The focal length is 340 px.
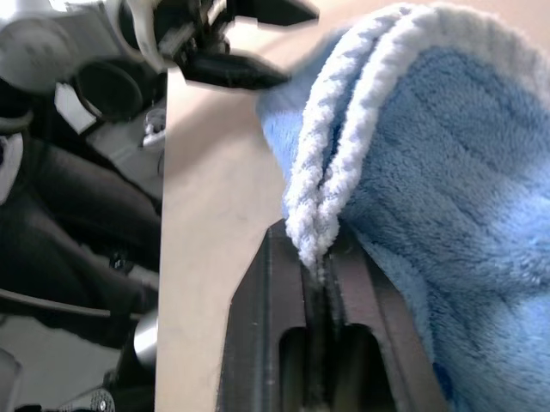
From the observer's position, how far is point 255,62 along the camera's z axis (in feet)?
0.714

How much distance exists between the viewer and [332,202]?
68 mm

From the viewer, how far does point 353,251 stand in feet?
0.219

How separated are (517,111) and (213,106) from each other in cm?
27.9

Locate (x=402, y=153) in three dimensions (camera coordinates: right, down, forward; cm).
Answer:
(3.2, -1.3, 8.3)

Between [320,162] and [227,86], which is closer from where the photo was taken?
[320,162]

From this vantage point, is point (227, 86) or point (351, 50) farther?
point (227, 86)

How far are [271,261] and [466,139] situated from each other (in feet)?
0.196

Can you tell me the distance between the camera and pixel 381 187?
8.3 centimetres

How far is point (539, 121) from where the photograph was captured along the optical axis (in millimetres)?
83

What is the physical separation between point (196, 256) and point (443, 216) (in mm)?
183

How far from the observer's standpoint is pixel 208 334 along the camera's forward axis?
195 mm

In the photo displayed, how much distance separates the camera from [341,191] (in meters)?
0.068

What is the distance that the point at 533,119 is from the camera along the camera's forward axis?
83mm

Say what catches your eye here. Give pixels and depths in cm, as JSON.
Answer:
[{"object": "towel", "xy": [322, 184], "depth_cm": 7.0}]

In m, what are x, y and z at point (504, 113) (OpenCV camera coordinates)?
(0.058, -0.023, 0.083)

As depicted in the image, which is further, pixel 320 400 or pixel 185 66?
pixel 185 66
